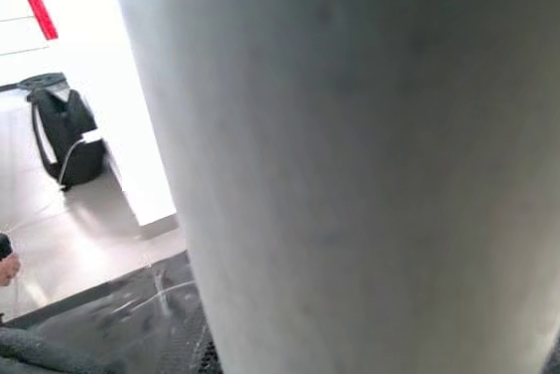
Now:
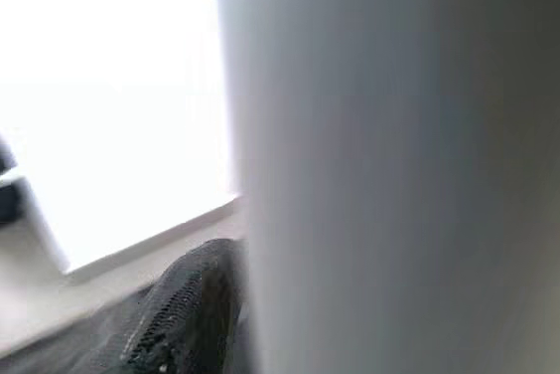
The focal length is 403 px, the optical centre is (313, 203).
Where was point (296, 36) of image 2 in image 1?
out of view
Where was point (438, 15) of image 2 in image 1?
out of view
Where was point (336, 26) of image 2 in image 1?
out of view
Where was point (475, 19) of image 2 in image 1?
out of view
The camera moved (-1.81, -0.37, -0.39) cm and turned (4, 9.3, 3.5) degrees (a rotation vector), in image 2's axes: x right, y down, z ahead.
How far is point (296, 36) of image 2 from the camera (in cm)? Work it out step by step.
Match in image 1: out of view, so can't triangulate
Depth: about 3.9 cm
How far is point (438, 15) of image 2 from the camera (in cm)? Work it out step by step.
Match in image 1: out of view, so can't triangulate
Depth: about 3.6 cm
